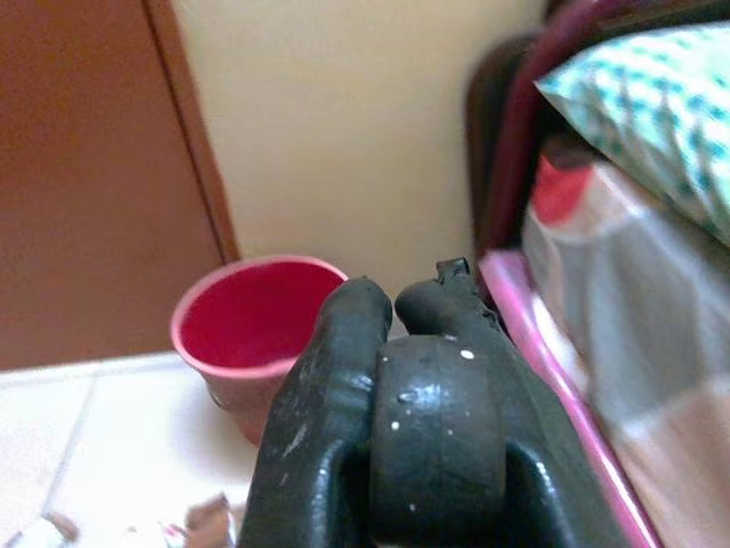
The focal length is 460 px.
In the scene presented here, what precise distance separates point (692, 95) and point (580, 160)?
0.486 ft

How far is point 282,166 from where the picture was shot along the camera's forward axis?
0.804m

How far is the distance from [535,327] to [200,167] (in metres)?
0.593

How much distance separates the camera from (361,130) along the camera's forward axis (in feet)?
2.558

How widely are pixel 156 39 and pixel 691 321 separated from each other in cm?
74.1

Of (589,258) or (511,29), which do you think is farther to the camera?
(511,29)

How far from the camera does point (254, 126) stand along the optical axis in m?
0.757

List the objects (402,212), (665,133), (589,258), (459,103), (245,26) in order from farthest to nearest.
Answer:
(402,212) > (459,103) > (245,26) > (589,258) > (665,133)

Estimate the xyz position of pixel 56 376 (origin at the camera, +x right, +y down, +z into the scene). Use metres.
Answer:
(-0.678, 0.239, 1.017)

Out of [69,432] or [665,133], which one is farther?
[69,432]

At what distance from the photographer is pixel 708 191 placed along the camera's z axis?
40.2 cm

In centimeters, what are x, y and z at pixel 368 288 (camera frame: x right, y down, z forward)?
(0.0, 0.4, 9.1)

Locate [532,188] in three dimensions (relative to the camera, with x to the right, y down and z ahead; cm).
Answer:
(24.8, -11.7, 70.4)

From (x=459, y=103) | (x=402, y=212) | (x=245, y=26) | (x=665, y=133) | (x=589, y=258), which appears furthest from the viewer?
(x=402, y=212)

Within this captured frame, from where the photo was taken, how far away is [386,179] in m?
0.838

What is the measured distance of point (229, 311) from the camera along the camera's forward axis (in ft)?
2.854

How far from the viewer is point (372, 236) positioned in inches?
35.72

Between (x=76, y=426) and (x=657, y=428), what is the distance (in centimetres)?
99.1

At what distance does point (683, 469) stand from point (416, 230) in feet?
1.899

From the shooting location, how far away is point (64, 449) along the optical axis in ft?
2.923

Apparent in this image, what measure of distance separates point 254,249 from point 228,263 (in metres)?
0.062

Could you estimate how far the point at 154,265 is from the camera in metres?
0.895

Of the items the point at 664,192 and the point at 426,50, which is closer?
the point at 664,192
